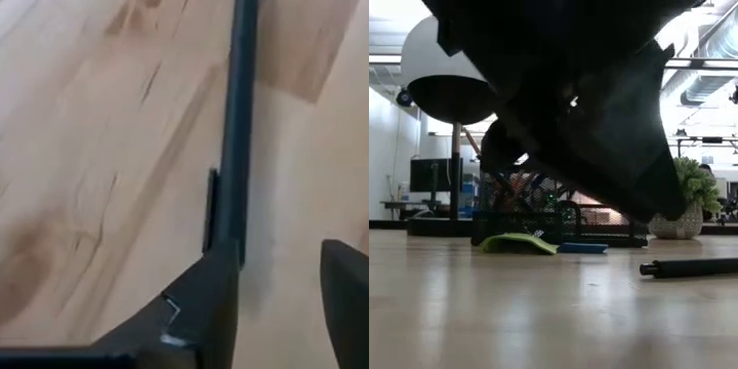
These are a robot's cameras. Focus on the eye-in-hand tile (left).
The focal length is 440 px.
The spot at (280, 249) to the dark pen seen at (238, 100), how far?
The vector from the spot at (280, 249) to the dark pen seen at (238, 100) has a length of 55 mm.
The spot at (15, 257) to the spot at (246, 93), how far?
The vector from the spot at (15, 257) to the spot at (246, 93) has a length of 94 mm.
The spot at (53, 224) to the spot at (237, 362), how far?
The vector from the spot at (53, 224) to the spot at (237, 362) has a length of 72 mm.
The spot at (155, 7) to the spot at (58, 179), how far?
The vector from the spot at (155, 7) to the spot at (58, 179) has a length of 81 mm.
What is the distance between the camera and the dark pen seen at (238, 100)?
The camera sees the dark pen seen at (238, 100) at a depth of 157 mm.
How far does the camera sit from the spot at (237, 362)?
From the viewpoint of this photo, the spot at (237, 362) is 128 mm away.
